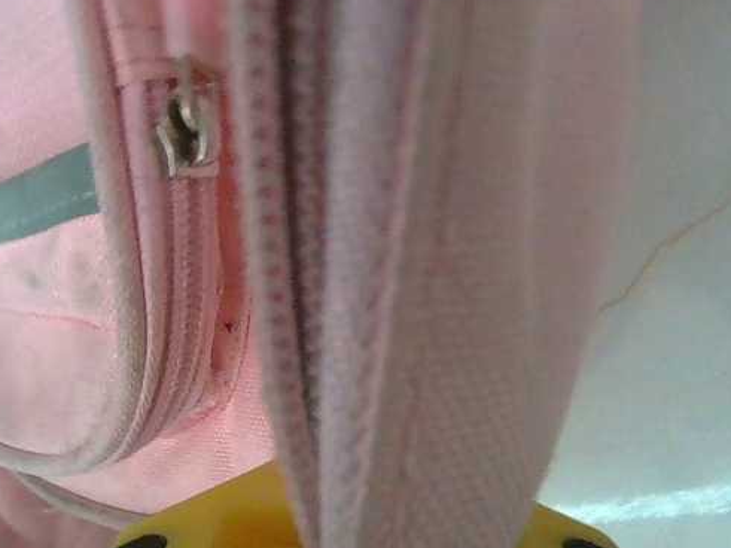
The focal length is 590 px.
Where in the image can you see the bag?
(0, 322)

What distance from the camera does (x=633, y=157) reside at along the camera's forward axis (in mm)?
153

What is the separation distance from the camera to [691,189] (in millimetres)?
149

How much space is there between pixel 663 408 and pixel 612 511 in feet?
0.132

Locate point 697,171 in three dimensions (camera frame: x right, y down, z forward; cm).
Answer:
(8.3, -2.6, 14.7)

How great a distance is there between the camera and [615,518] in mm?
184

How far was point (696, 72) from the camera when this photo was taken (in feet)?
0.464

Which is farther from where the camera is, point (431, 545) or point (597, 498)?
point (597, 498)

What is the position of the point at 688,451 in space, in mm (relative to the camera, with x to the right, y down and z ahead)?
(92, 50, 167)

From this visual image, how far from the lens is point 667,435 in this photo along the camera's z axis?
16.9 cm

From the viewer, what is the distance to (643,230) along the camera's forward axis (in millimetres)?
157

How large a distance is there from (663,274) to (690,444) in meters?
0.050

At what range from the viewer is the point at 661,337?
0.162 meters

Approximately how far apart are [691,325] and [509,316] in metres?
0.122

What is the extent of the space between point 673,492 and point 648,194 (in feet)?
0.289

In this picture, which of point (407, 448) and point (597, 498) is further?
point (597, 498)

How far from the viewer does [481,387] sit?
5.9cm
